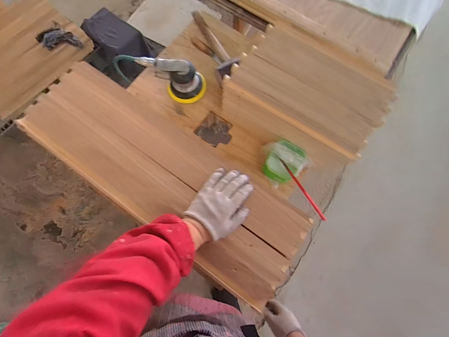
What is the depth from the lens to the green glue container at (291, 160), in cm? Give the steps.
Opposite edges: (264, 161), (306, 161)
Actual size across the view ≈ 11.2 cm
Size in pixels = 306 − 264 = 42 px
Focal length ≈ 220 px
Distance = focal length × actual size / size in pixels = 220 × 11.2 / 42 = 58.7 cm
